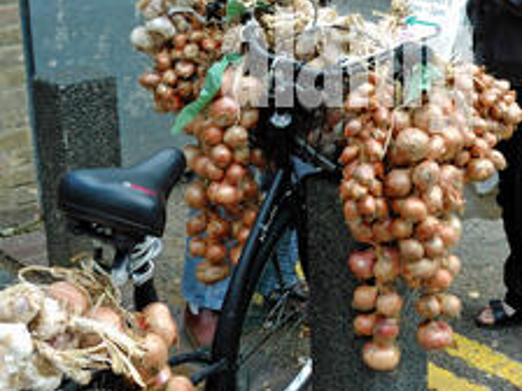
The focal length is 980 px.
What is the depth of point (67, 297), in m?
2.099
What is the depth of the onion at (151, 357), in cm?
214.8
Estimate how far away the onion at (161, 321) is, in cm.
228.9
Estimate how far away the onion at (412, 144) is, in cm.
260.2
